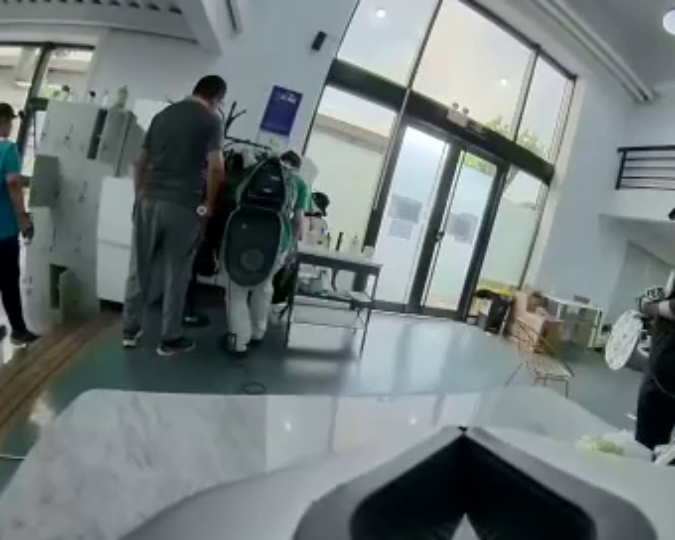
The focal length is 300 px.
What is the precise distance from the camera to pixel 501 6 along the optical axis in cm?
286.5

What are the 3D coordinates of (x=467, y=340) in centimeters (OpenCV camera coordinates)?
(146.3, 83.9, 319.7)

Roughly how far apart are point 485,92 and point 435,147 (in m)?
1.099

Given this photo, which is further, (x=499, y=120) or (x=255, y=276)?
(x=499, y=120)

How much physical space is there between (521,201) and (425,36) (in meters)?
2.579

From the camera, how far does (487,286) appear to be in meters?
3.862

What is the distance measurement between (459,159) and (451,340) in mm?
2272

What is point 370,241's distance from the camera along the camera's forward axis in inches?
138.71

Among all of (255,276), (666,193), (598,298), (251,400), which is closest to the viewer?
(251,400)

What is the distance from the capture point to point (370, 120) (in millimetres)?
3299

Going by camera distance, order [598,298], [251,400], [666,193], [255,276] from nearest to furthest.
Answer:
1. [251,400]
2. [255,276]
3. [666,193]
4. [598,298]

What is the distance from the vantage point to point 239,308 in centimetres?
217.1

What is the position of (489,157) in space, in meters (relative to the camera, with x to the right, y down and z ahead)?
(1.904, -1.540, 3.478)

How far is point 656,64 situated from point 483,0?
3.242 meters

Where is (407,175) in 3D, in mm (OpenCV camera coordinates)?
(789, -1140, 3467)

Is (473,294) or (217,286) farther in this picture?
(473,294)

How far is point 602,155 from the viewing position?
3.341 metres

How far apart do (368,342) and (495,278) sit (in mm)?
2293

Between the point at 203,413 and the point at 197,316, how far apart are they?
7.440 ft

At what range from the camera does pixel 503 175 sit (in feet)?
11.588

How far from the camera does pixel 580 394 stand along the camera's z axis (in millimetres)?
2042

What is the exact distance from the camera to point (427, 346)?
287.4 centimetres
